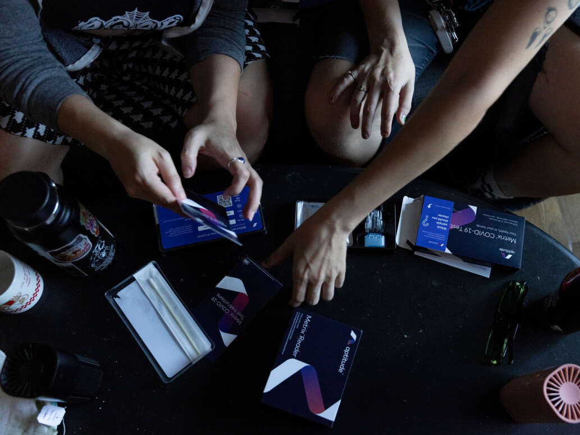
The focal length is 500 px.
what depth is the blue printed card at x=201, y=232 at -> 721 mm
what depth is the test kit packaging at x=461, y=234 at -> 721 mm
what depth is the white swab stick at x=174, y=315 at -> 675 mm
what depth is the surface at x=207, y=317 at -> 681 mm
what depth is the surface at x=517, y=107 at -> 921 mm
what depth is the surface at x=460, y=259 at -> 720 mm
